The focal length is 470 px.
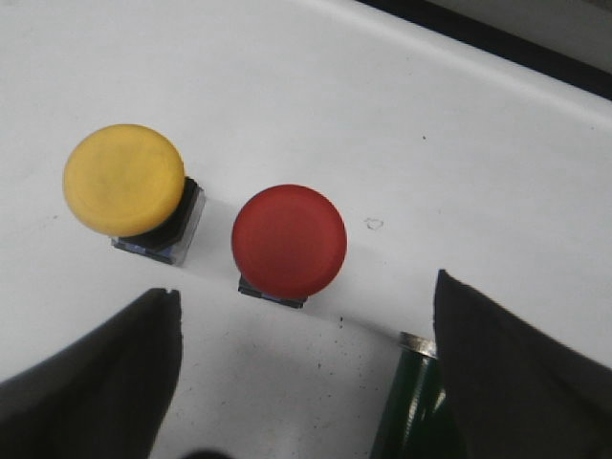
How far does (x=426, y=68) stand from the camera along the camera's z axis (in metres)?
0.261

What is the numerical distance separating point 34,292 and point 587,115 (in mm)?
298

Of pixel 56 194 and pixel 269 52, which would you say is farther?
pixel 269 52

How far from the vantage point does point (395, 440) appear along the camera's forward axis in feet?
0.492

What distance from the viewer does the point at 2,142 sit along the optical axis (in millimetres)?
228

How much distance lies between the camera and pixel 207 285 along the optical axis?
22.1cm

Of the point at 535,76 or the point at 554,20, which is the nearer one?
the point at 554,20

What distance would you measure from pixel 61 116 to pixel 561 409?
240 mm

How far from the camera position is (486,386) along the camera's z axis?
0.093 meters

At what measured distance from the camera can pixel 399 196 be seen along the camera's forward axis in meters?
0.241

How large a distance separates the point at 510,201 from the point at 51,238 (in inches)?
8.94

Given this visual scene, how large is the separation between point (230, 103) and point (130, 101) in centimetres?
5.0

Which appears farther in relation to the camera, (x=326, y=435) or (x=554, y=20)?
(x=554, y=20)

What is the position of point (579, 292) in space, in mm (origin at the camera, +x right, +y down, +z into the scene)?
(137, 42, 238)

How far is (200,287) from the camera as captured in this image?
221mm

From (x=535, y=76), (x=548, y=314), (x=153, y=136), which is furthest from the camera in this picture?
(x=535, y=76)

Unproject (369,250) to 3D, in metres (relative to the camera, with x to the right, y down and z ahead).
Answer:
(0.031, 0.021, 0.233)

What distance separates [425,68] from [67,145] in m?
0.191

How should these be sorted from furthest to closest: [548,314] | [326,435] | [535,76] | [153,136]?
[535,76], [548,314], [326,435], [153,136]

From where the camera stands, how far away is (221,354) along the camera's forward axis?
214 millimetres

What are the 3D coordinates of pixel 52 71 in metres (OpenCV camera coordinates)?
(-0.129, -0.069, 0.239)

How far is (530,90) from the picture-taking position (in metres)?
0.265

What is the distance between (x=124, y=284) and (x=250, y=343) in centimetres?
6.4
